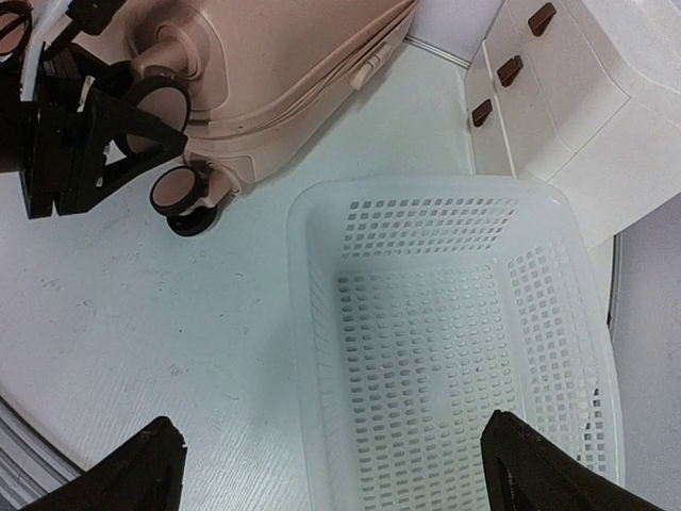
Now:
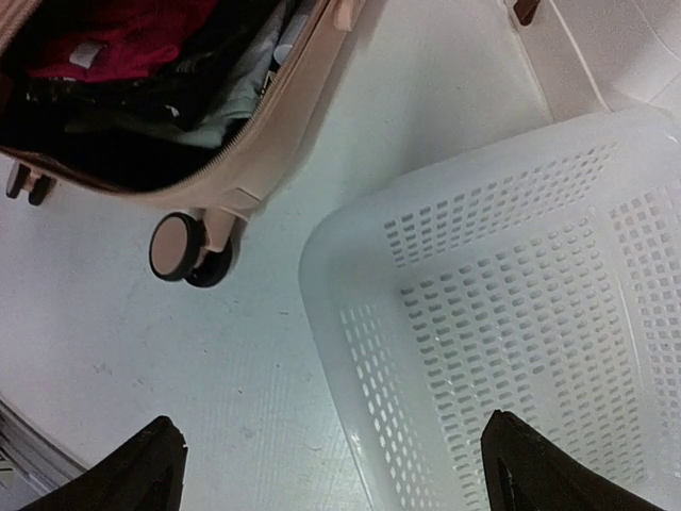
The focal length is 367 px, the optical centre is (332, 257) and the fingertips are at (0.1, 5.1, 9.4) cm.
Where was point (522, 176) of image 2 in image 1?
[449, 202]
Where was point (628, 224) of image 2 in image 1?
[521, 271]
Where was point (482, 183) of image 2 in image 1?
[422, 196]
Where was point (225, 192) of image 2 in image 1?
[241, 155]
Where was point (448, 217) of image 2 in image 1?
[392, 219]
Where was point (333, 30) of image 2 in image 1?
[347, 84]
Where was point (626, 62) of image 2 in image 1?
[536, 151]
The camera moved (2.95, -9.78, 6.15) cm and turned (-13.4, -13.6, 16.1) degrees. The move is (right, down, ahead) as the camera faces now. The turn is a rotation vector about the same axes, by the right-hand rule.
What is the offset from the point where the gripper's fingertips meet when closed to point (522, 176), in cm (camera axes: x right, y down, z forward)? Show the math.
In image 1: (449, 202)
Lens distortion: large, but it mostly cancels out here
Corrected for the turn = (449, 202) rotated by (13.4, 13.6, -16.1) degrees = (530, 47)
Shift in y = 47 − 176 = -129 px
Pixels from centre = 47 − 257 = -210 px
Depth = (focal length × move down − pixels from centre × move ahead) ÷ shift = (367 × (-9.78) − (-210) × 6.15) ÷ (-129) = (-3589.26 − (-1291.5)) ÷ (-129) = -2297.76 ÷ (-129) = 17.8 cm
Right of the camera ≈ 10.3 cm
Down from the camera ≈ -4.4 cm
From the fingertips = (right, down, depth) − fingertips = (10.3, -4.4, 17.8) − (0.1, 5.1, 9.4) = (10.2, -9.5, 8.4) cm
Would the fingertips close on that exact spot? no
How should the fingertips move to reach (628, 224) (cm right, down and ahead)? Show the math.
In image 1: (521, 271)
Lens distortion: large, but it mostly cancels out here
Corrected for the turn = (521, 271) rotated by (13.4, 13.6, -16.1) degrees = (642, 100)
Shift in y = 100 − 224 = -124 px
Pixels from centre = 100 − 257 = -157 px
Depth = (focal length × move down − pixels from centre × move ahead) ÷ shift = (367 × (-9.78) − (-157) × 6.15) ÷ (-124) = (-3589.26 − (-965.55)) ÷ (-124) = -2623.71 ÷ (-124) = 21.2 cm
Right of the camera ≈ 22.1 cm
Down from the camera ≈ -2.5 cm
From the fingertips = (right, down, depth) − fingertips = (22.1, -2.5, 21.2) − (0.1, 5.1, 9.4) = (22.0, -7.6, 11.8) cm
Would the fingertips close on that exact spot? no
